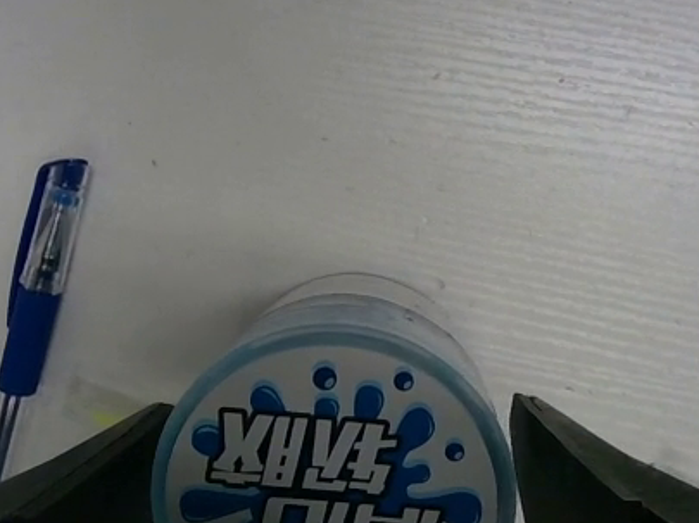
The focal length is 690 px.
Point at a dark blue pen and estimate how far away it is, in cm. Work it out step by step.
Location: (45, 251)
Endpoints: (7, 318), (52, 328)
Span in the image = sqrt((52 - 7)^2 + (328 - 318)^2) = 46 px
True span: about 1.2 cm
Depth = focal length * true span / span in the image = 690 * 1.2 / 46 = 18.0 cm
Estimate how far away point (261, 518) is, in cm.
12.0
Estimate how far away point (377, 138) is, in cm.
17.2
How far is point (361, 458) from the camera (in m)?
0.117
